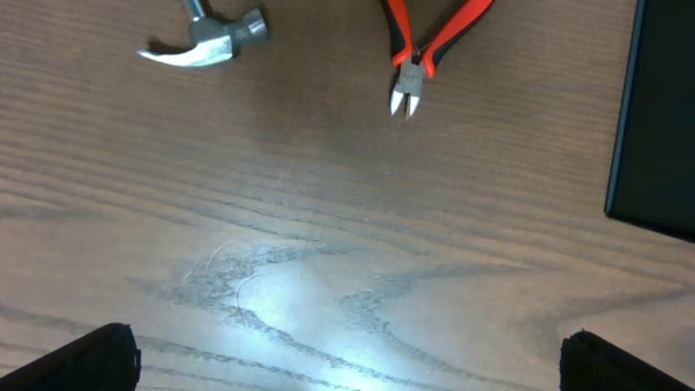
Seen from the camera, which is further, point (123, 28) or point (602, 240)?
point (602, 240)

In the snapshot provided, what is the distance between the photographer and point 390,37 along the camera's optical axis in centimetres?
24.0

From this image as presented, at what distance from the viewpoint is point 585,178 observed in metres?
0.255

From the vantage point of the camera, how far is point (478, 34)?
243 mm

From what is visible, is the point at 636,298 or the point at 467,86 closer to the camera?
the point at 467,86

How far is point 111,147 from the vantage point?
240mm

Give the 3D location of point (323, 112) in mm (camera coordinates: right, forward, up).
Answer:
(-13, 243, 46)

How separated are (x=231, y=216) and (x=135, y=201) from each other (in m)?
0.053

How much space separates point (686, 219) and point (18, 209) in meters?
0.343

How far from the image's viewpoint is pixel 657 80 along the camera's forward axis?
23.0cm

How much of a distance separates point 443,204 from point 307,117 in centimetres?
9.2

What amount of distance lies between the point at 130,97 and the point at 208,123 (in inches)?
1.71

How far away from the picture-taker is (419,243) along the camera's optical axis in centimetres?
25.5

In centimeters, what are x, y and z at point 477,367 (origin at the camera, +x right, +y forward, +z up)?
(7.9, 26.6, -10.5)

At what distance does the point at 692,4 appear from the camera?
0.214 m

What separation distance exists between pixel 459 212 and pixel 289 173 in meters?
0.100

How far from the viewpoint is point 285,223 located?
25.0 centimetres

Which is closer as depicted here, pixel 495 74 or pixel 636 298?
pixel 495 74

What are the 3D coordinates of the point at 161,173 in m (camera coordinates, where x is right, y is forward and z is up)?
(-0.103, 0.243, 0.012)

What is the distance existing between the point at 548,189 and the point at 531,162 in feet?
0.064

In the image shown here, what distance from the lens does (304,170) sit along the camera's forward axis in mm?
247
